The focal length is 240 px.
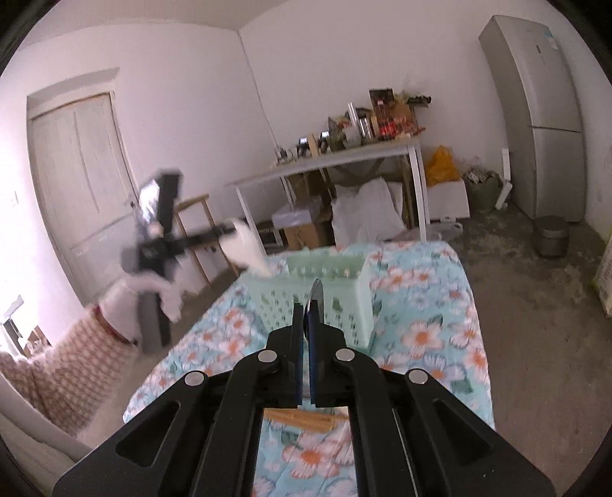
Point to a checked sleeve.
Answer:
(77,359)

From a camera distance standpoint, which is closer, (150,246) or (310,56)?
(150,246)

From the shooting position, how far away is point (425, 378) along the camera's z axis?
2.39 inches

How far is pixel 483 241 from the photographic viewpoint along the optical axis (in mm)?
1266

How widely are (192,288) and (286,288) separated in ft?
5.794

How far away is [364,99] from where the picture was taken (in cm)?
188.0

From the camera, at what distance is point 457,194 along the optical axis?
1513 mm

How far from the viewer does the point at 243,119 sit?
2246 millimetres

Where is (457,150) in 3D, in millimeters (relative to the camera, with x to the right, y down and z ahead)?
(1417, -937, 1661)

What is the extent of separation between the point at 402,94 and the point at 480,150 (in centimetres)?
87.2

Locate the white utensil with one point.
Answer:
(250, 249)

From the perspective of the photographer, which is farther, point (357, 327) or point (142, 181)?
point (142, 181)

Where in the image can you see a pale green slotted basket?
[324,284]

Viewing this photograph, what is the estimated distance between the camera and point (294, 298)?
1.098 feet

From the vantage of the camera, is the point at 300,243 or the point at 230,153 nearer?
the point at 300,243

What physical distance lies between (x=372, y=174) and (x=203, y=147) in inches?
61.65

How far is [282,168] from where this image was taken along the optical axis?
1.273 m

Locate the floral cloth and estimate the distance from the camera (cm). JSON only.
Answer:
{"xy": [428, 325], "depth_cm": 31.9}

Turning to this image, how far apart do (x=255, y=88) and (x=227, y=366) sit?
9.880ft

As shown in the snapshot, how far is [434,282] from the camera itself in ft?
1.310

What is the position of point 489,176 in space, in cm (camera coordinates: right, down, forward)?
(158.9, -65.4, 145.5)
